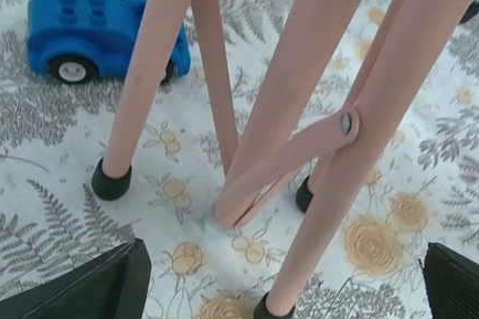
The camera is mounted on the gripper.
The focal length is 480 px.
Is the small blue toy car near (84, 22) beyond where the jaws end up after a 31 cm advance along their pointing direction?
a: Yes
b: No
b: No
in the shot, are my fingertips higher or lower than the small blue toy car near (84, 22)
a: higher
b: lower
b: lower
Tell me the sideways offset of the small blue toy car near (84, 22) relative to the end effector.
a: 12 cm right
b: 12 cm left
b: 12 cm left
